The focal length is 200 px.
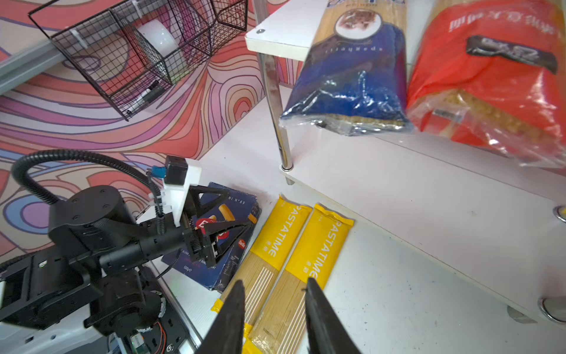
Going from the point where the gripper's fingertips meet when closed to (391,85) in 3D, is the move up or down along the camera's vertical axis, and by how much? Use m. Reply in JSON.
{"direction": "up", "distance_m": 0.104}

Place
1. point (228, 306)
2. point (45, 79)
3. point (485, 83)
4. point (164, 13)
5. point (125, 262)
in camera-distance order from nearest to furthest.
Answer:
point (228, 306) → point (485, 83) → point (125, 262) → point (45, 79) → point (164, 13)

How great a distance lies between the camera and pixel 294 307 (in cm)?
36.8

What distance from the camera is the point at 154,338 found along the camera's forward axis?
403mm

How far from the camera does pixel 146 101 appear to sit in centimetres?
41.7

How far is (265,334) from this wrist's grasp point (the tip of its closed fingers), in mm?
336

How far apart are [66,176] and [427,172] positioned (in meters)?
0.827

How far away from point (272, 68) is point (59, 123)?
0.490 meters

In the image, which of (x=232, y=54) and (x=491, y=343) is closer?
(x=491, y=343)

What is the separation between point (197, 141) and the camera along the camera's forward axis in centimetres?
70.9

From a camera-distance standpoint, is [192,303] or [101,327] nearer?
[101,327]

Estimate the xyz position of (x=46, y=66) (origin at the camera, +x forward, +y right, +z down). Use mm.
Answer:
(366, -417, -191)

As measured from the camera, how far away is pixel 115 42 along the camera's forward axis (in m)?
0.435

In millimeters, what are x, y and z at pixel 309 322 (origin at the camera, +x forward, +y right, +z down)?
(82, 16, 57)

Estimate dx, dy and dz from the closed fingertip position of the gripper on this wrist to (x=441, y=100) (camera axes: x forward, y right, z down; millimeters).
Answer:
(27, 105, -94)

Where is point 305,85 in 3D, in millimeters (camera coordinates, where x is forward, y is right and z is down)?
(147, 25, -63)

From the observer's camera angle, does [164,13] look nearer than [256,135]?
Yes

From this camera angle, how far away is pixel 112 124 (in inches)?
20.08

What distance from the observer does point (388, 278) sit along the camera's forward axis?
1.256 ft

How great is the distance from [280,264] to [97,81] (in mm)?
550

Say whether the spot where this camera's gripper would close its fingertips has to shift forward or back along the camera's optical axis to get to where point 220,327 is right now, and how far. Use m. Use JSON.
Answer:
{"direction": "back", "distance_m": 0.028}

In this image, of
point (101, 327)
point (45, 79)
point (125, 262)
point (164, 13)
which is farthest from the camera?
point (164, 13)

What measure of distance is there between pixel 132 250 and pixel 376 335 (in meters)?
0.410

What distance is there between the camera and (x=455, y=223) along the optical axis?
0.352 metres

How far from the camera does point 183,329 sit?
0.400m

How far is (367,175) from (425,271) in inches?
7.87

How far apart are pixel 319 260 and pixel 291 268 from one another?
0.190ft
